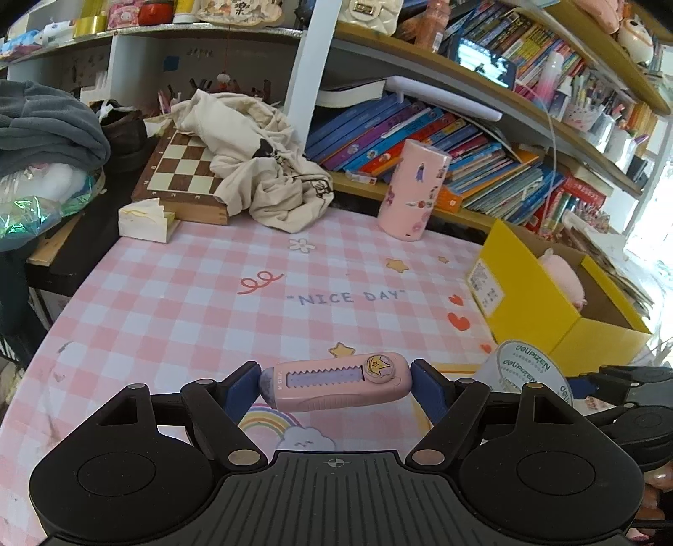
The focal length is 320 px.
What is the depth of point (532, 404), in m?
0.075
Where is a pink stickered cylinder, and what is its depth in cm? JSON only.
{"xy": [414, 195], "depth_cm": 47.9}
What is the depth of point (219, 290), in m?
0.322
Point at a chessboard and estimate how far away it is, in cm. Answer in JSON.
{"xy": [185, 171], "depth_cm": 38.9}
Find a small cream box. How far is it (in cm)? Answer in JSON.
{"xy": [145, 218], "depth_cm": 33.7}
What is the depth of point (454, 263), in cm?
51.8
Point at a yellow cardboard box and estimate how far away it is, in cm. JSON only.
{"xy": [543, 306], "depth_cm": 30.1}
